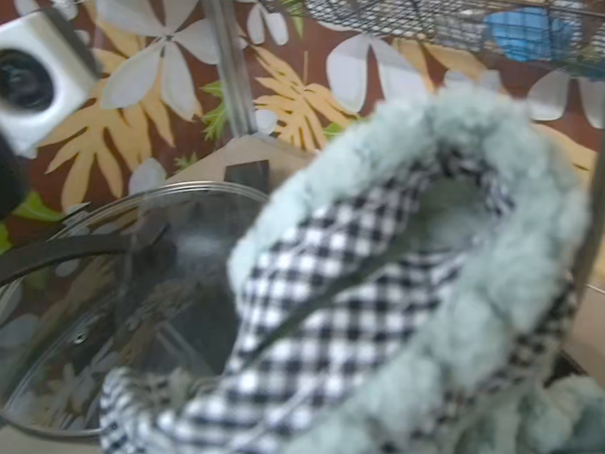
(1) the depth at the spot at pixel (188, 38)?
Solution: 80.0 centimeters
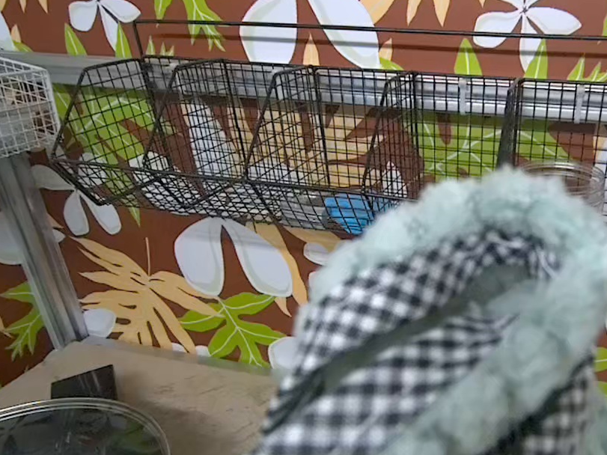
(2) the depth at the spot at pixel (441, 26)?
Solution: 52.1 centimeters
